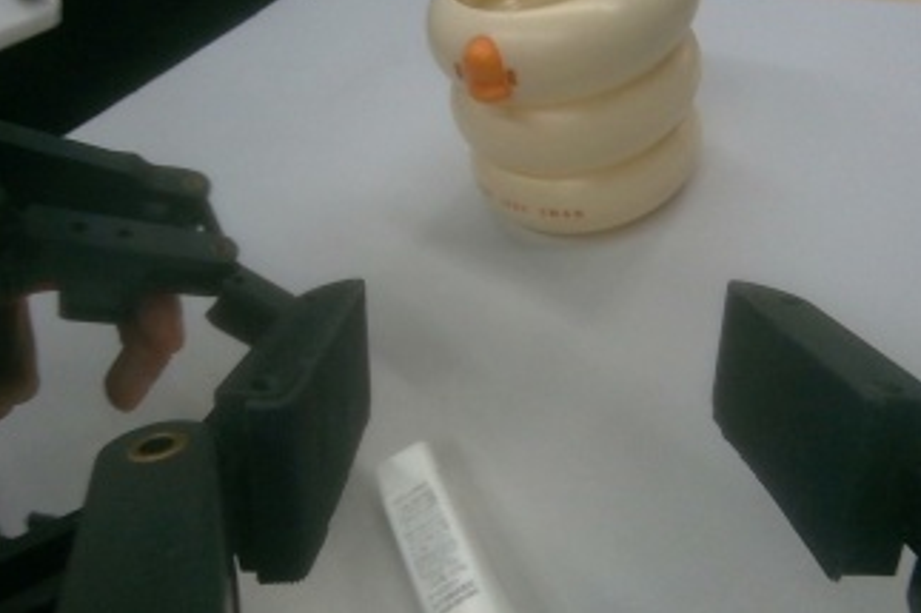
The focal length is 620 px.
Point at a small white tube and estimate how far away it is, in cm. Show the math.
Pixel: (451, 560)
Endpoints: (404, 562), (465, 531)
Size in the image = √((465 − 404)² + (562 − 531)²) = 68 px
Physical size ≈ 2.0 cm
Depth = focal length × physical size / size in the image = 620 × 2.0 / 68 = 18.2 cm
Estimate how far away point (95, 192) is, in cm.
16.3
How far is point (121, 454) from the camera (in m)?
0.064
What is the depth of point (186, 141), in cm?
41.6
